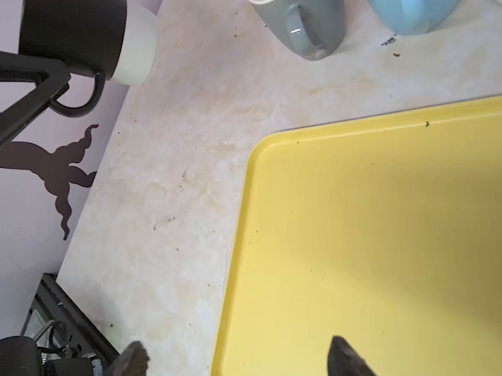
Prompt: The yellow tray at (x=405, y=246) would linger in the frame longest under a pan in which direction, right or left?
Response: Right

Prompt: If the image were cropped to keep only x >= width / 2, would the part of the yellow tray at (x=405, y=246) be cut out?
Response: No

